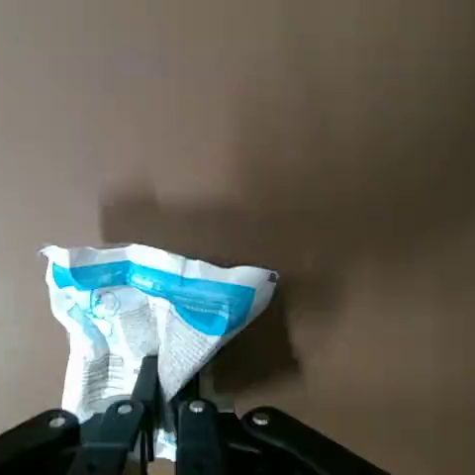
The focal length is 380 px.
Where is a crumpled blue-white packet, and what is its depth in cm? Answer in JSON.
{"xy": [153, 317], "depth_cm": 14.2}
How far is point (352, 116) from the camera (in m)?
0.141
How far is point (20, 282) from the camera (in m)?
0.173
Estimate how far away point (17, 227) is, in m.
0.164
